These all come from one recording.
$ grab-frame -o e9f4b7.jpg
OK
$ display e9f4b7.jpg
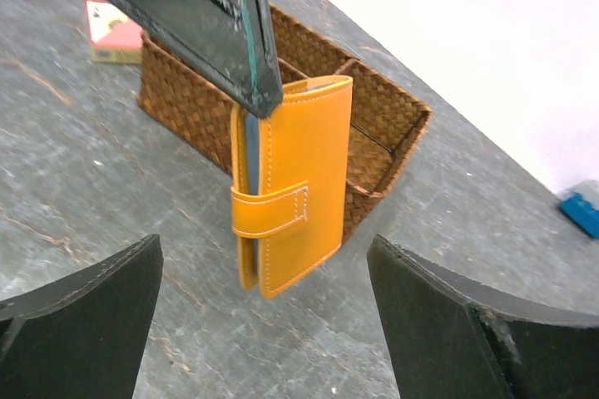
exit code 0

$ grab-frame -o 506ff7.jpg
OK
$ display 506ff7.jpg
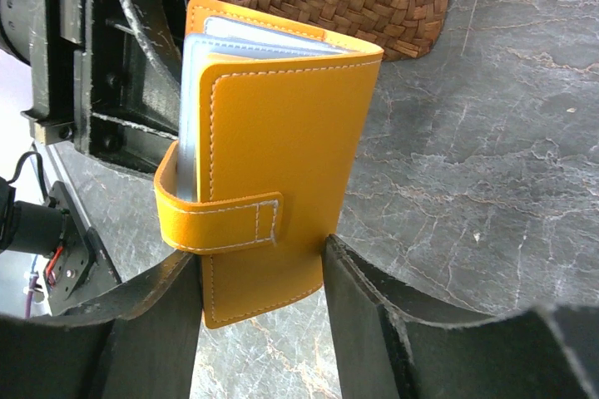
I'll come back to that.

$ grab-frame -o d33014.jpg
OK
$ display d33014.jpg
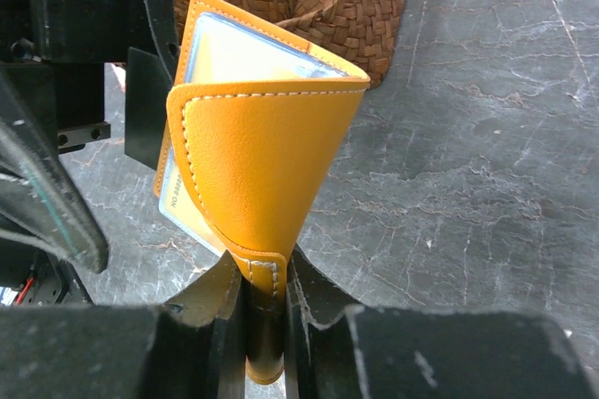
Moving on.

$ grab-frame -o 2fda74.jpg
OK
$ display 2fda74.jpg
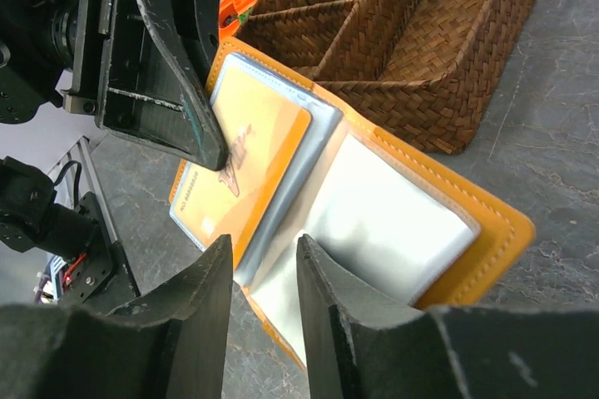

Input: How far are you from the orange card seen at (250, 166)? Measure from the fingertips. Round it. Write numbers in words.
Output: three centimetres
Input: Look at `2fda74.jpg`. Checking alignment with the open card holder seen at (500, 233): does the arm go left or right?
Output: right
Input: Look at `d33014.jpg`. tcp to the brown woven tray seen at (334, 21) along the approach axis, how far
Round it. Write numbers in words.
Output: thirteen centimetres
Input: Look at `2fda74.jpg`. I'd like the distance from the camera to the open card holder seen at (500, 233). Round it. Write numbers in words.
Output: eleven centimetres
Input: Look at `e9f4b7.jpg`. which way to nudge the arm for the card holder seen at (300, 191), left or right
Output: right
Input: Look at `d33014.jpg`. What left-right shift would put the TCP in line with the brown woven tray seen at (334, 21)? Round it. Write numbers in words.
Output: four centimetres right
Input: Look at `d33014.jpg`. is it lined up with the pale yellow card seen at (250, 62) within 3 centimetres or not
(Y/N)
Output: N
